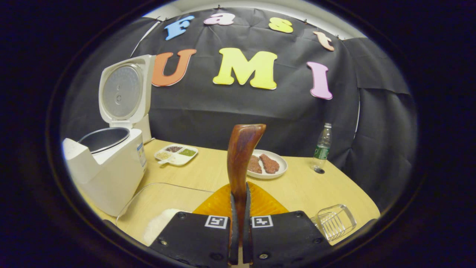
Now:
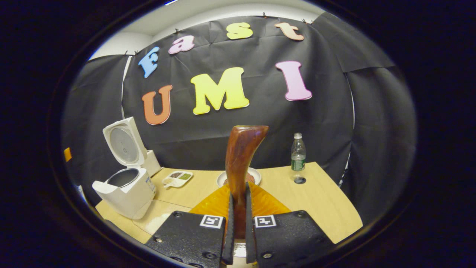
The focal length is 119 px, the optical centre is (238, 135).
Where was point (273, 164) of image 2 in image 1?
[282, 155]
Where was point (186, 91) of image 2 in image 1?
[210, 58]
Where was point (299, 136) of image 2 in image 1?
[328, 125]
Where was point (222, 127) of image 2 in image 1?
[242, 103]
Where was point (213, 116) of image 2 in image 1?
[234, 89]
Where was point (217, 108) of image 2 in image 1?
[242, 82]
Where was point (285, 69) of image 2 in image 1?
[315, 68]
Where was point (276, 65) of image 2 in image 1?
[307, 63]
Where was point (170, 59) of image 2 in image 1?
[202, 28]
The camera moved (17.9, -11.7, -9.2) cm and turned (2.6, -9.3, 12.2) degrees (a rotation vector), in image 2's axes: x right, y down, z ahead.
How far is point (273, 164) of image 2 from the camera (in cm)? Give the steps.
Same point in image 1: (282, 155)
Lens distortion: too large to triangulate
Estimated depth ≈ 71.5 cm
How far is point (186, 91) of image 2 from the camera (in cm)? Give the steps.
Same point in image 1: (210, 58)
Lens distortion: too large to triangulate
Estimated depth ≈ 68.2 cm
